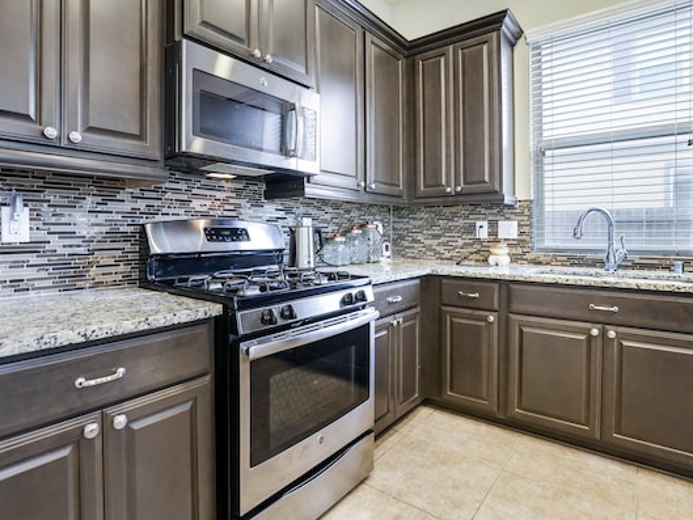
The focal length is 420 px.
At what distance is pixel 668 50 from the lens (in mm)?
2453

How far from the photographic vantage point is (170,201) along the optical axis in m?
1.86

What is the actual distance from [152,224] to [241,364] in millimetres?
771

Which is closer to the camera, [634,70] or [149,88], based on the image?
[149,88]

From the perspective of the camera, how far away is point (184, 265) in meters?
1.79

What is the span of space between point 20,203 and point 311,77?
1325 millimetres

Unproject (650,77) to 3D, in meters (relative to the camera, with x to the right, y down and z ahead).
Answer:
(1.72, -1.04, 2.50)

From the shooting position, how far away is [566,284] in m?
2.19

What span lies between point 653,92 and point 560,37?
2.14 feet

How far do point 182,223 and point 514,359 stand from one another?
1.85 meters

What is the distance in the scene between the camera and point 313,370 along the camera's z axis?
161 centimetres

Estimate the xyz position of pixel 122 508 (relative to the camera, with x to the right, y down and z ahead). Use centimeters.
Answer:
(-60, 66, 110)

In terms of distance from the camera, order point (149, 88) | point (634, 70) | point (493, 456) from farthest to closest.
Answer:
point (634, 70) → point (493, 456) → point (149, 88)

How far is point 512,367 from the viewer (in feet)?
7.77

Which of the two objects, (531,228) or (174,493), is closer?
(174,493)

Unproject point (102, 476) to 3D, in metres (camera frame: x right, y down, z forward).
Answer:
(-0.63, 0.56, 1.06)

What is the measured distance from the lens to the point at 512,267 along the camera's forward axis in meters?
2.70

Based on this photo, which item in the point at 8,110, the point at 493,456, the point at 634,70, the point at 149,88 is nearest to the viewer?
the point at 8,110

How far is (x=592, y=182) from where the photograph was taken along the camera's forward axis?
8.80 ft

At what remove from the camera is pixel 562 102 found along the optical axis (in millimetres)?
2766

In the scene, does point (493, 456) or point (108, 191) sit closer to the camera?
point (108, 191)

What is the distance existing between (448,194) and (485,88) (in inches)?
27.0

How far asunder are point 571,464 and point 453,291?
100 cm
